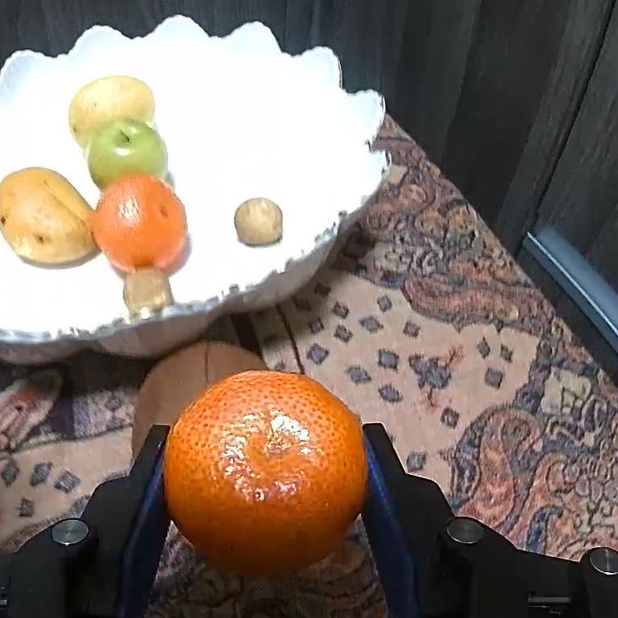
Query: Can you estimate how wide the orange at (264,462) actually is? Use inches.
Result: 1.6 in.
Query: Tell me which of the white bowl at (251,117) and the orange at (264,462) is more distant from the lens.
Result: The white bowl.
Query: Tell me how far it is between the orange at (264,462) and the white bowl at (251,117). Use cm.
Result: 27.1 cm.
